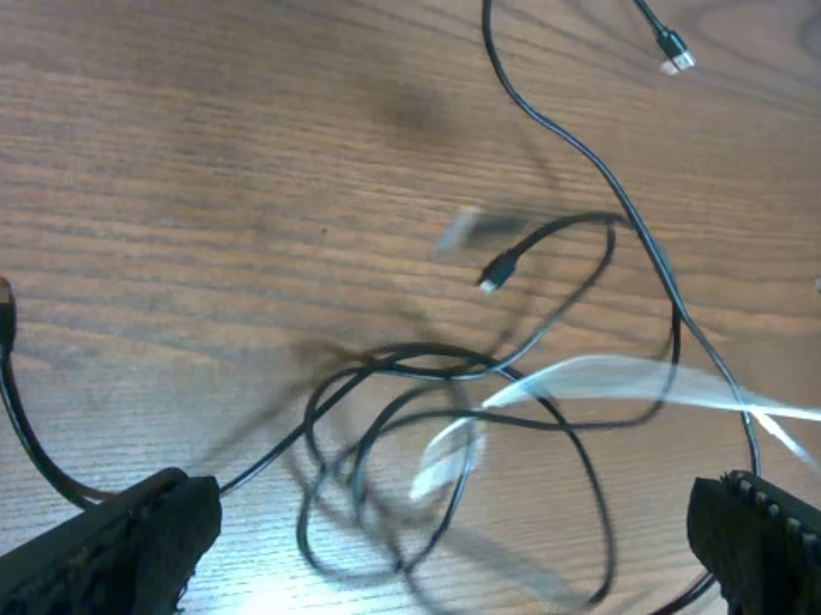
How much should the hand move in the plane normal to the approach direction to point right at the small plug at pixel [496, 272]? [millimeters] right: 25 millimeters; down: 63 millimeters
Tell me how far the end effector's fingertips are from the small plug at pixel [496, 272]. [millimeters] 266 millimeters
